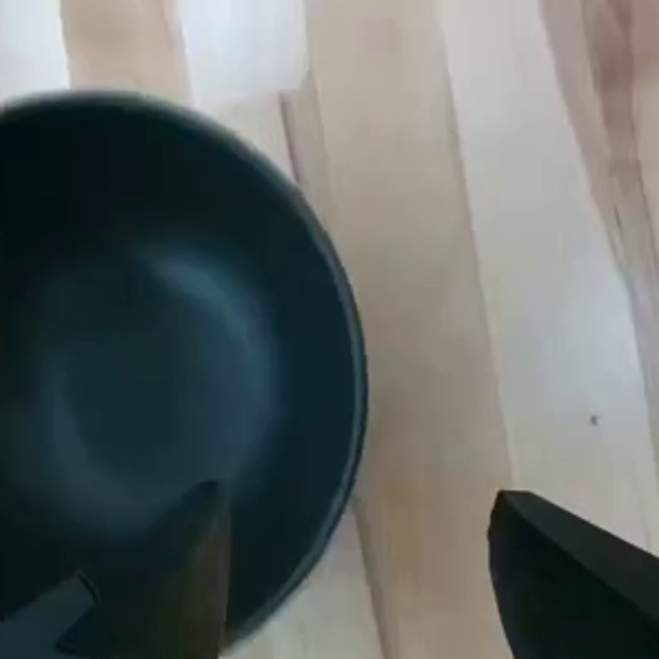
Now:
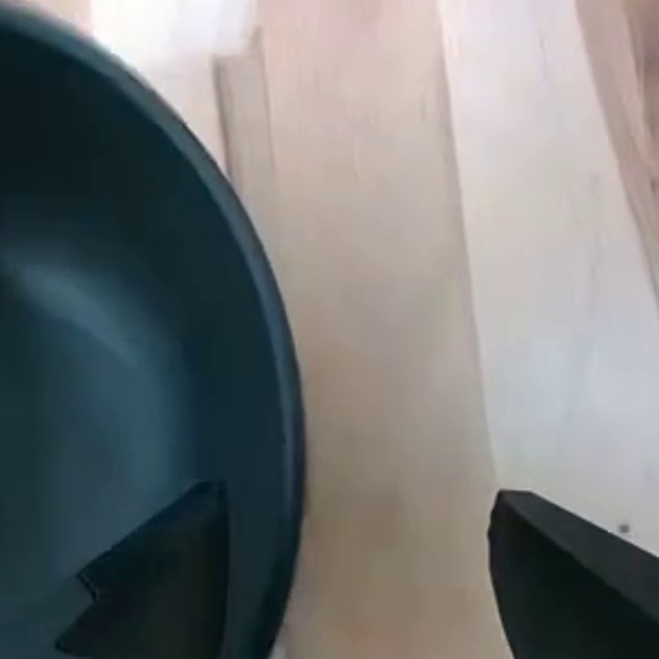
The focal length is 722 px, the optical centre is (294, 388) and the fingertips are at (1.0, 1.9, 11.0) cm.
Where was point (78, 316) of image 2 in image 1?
[204, 298]
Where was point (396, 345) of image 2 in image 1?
[424, 299]
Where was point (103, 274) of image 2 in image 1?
[222, 269]
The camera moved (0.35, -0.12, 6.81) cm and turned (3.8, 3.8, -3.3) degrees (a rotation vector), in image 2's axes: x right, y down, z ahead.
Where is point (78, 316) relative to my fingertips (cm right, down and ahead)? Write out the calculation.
Same point in image 1: (204, 298)
Lens distortion: small
Without the rotation = (204, 298) rotated by (-3.8, -3.8, 3.3) degrees = (160, 339)
Disparity in x = 160 - 78 = 82 px
Pixels from centre = 160 - 294 = -134 px
Depth = (focal length · move right - pixels from centre · move ahead) / disparity = (722 · 0.35 - (-134) · 6.81) / 82 = (252.7 - (-912.54)) / 82 = 1165.24 / 82 = 14.2 cm
Right of the camera = (x - centre x) · depth / focal length = (78 - 294) · 14.2 / 722 = -4.2 cm
Down from the camera = (y - centre y) · depth / focal length = (316 - 388) · 14.2 / 722 = -1.4 cm
From the fingertips = (right, down, depth) - fingertips = (-4.2, -1.4, 14.2) - (1.0, 1.9, 11.0) = (-5.2, -3.3, 3.2) cm
Between the fingers? no
